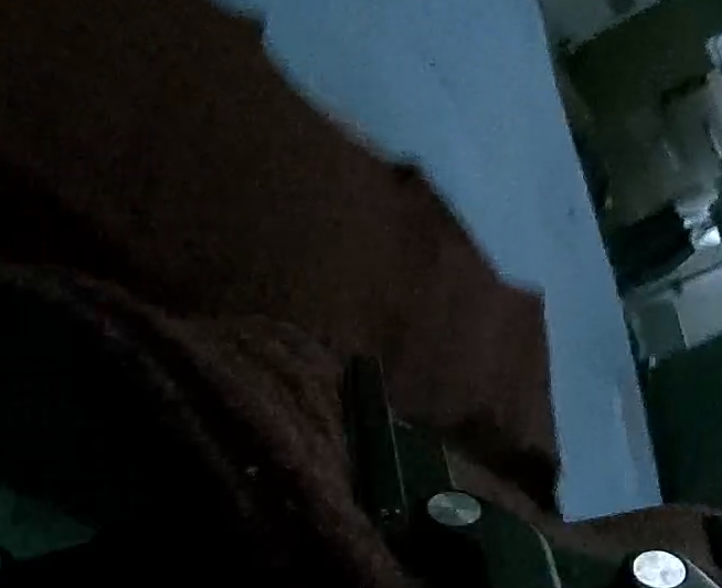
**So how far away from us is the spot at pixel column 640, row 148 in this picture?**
Around 2.099 meters

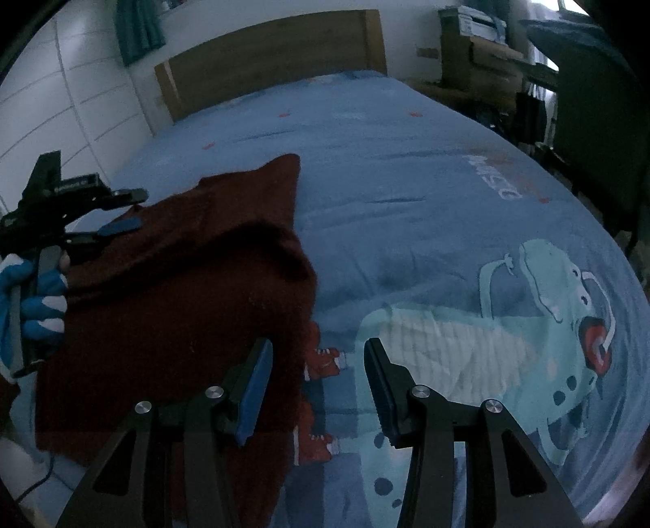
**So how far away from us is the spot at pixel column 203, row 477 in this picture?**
Around 0.042 meters

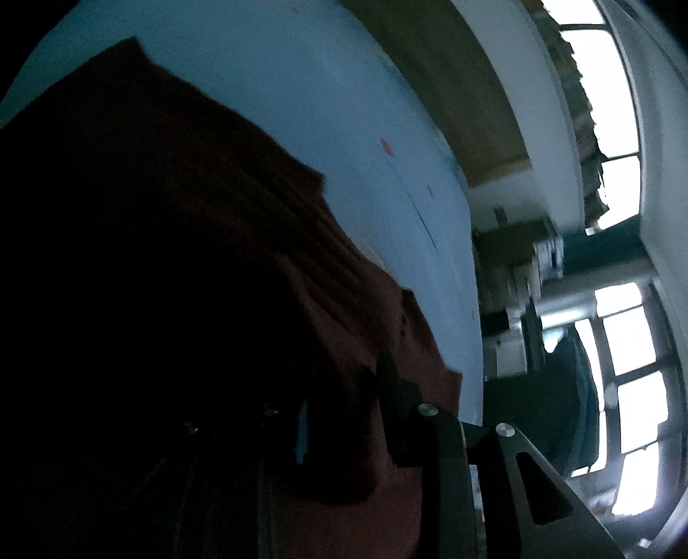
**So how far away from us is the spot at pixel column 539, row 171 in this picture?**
Around 1.430 meters

